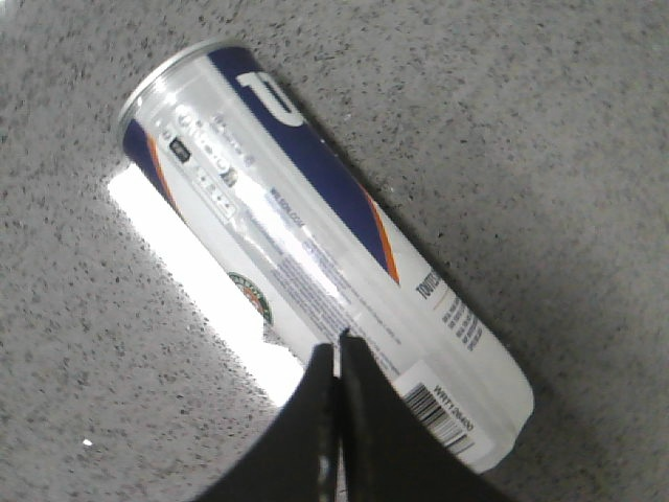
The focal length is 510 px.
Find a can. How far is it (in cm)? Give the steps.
Position in the image: (210, 126)
Endpoints: (156, 70), (494, 465)
Size in pixels = √((494 − 156)² + (465 − 70)²) = 520 px
True size ≈ 19.6 cm
Depth = focal length × true size / size in pixels = 510 × 19.6 / 520 = 19.2 cm
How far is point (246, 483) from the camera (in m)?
0.065
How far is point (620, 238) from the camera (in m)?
0.264
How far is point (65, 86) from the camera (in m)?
0.265
